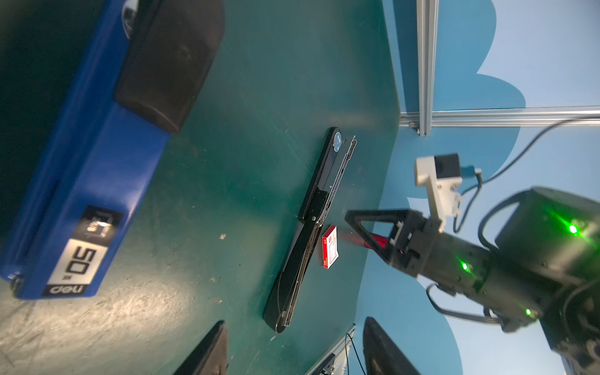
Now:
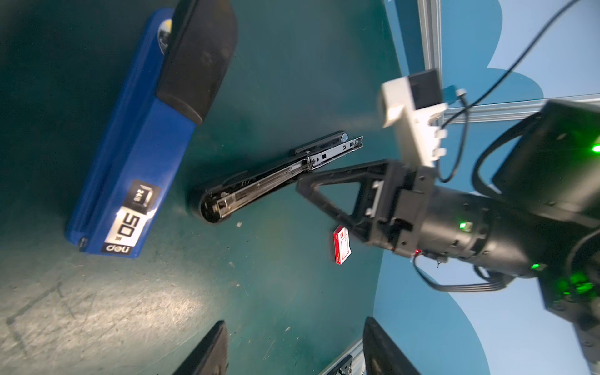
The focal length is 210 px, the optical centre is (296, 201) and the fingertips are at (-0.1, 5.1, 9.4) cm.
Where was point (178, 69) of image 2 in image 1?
[145, 66]
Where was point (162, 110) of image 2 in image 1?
[123, 117]
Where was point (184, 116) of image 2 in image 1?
[153, 125]
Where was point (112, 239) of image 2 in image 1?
[58, 279]
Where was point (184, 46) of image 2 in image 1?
[153, 38]
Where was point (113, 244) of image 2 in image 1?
[60, 285]
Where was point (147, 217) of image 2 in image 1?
[107, 248]
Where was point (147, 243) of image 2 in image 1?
[112, 266]
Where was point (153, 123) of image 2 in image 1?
[112, 133]
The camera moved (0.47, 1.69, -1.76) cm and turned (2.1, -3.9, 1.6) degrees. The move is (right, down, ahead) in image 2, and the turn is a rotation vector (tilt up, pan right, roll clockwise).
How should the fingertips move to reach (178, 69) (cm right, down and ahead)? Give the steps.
Same point in image 1: (145, 66)
Lens distortion: small, but non-square pixels can throw off triangulation
Depth by eye ≈ 10.2 cm
Right of the camera ≈ -5.7 cm
Down from the camera ≈ -6.0 cm
Offset = (right, down, depth) - fingertips = (-5.7, -6.0, 10.2) - (-0.1, 5.1, 9.4) = (-5.6, -11.1, 0.8) cm
Between the fingers? no
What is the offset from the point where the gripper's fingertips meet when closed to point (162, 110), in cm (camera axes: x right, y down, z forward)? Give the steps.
Same point in image 1: (123, 117)
Lens distortion: small
Corrected for the turn = (123, 117) rotated by (-2.1, 3.9, -1.6) degrees = (146, 134)
Parallax in y = 134 - 110 = 24 px
Pixels from centre = 134 - 201 = -67 px
Depth = (focal length * move down - pixels from centre * move ahead) / parallax = (210 * 1.69 - (-67) * (-1.76)) / 24 = (354.9 - 117.92) / 24 = 236.98 / 24 = 9.9 cm
Right of the camera ≈ -6.3 cm
Down from the camera ≈ -4.0 cm
Offset = (right, down, depth) - fingertips = (-6.3, -4.0, 9.9) - (-0.1, 5.1, 9.4) = (-6.2, -9.1, 0.5) cm
Between the fingers? no
